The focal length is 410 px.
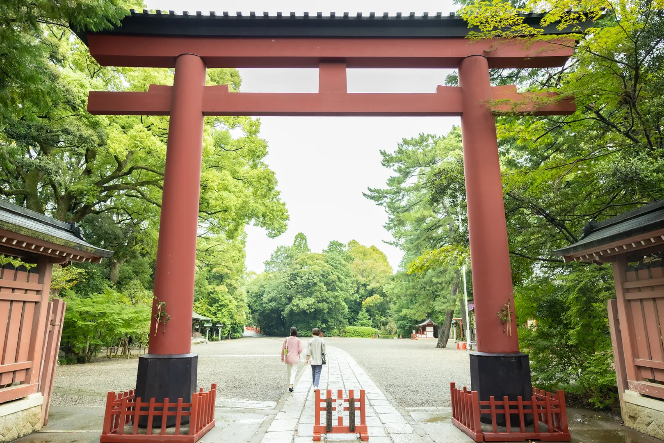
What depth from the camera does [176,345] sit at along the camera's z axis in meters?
5.67

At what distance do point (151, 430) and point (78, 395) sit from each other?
5047 mm

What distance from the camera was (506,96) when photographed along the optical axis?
21.4ft

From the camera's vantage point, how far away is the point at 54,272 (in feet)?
43.5

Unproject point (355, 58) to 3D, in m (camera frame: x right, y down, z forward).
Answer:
(0.39, -2.72, 6.79)

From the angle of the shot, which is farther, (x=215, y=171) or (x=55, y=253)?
(x=215, y=171)

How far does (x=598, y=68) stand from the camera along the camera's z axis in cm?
619

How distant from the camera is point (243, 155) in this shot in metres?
16.5

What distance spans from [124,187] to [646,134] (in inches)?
592

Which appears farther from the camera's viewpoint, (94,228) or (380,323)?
(380,323)

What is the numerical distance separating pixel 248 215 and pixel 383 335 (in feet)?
105

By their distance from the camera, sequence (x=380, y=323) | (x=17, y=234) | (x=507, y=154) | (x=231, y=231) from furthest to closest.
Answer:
(x=380, y=323) → (x=231, y=231) → (x=507, y=154) → (x=17, y=234)

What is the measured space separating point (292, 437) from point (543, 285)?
6.08 metres

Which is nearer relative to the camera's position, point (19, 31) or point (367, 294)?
point (19, 31)

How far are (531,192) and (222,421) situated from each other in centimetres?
669

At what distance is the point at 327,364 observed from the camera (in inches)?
611

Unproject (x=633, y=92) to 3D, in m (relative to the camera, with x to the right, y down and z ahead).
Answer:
(4.39, -1.88, 5.92)

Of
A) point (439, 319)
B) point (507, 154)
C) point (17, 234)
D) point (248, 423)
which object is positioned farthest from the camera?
point (439, 319)

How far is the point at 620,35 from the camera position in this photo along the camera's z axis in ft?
18.9

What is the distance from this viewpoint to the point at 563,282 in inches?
328

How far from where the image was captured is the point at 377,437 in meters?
5.43

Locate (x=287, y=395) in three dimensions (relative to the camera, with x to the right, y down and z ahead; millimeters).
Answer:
(-963, 3751, 8773)

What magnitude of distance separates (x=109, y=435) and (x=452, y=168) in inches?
418
